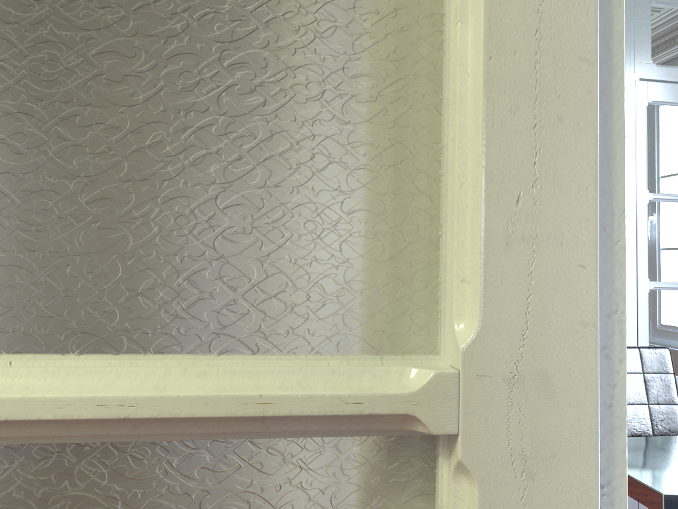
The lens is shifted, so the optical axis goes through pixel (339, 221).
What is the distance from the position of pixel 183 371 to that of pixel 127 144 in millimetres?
114

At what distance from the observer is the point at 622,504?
0.32 metres

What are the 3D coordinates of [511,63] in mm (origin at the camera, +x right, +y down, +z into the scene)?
(91, -83, 309)

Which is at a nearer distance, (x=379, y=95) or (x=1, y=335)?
(x=1, y=335)

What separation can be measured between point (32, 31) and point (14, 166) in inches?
2.6

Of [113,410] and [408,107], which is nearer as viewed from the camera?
[113,410]

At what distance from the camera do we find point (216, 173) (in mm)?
296

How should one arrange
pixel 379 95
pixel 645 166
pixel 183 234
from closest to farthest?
1. pixel 183 234
2. pixel 379 95
3. pixel 645 166

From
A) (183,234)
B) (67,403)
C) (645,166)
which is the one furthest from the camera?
(645,166)

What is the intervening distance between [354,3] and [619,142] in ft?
0.55

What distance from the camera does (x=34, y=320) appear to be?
0.28 m

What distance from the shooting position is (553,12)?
32cm

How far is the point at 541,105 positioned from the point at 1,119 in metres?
0.27

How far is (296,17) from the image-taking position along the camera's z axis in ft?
1.01

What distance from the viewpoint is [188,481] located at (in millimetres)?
284

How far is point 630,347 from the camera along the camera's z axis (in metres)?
2.46

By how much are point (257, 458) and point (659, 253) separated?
303 cm

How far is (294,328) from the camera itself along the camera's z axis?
30cm

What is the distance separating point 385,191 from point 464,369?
10cm

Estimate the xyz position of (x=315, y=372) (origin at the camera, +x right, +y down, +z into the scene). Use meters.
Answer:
(-0.01, 0.08, 0.29)

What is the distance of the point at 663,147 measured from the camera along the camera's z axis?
2902mm

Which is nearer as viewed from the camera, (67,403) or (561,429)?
(67,403)

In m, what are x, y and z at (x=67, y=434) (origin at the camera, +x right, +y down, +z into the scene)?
(-0.13, 0.10, 0.27)
